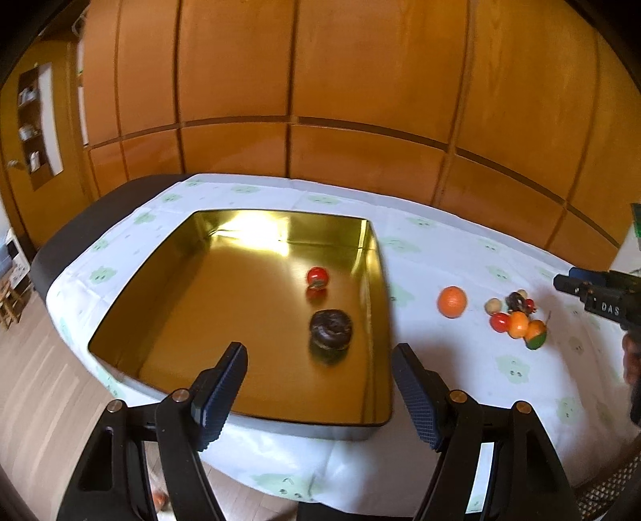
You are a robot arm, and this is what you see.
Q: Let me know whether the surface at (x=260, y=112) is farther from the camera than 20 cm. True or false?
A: True
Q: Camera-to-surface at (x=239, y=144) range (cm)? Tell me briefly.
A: 57 cm or so.
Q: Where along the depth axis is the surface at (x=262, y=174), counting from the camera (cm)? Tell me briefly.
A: About 61 cm.
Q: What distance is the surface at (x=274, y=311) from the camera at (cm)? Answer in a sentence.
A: The camera is 27 cm from the surface at (x=274, y=311).
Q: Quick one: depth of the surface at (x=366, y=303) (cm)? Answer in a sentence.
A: It's about 28 cm away.
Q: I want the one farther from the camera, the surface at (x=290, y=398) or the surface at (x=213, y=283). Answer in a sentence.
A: The surface at (x=213, y=283) is the more distant one.
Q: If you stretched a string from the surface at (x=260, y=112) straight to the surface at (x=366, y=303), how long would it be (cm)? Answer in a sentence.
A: I get 53 cm.
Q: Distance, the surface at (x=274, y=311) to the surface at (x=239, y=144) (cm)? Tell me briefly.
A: Approximately 53 cm.
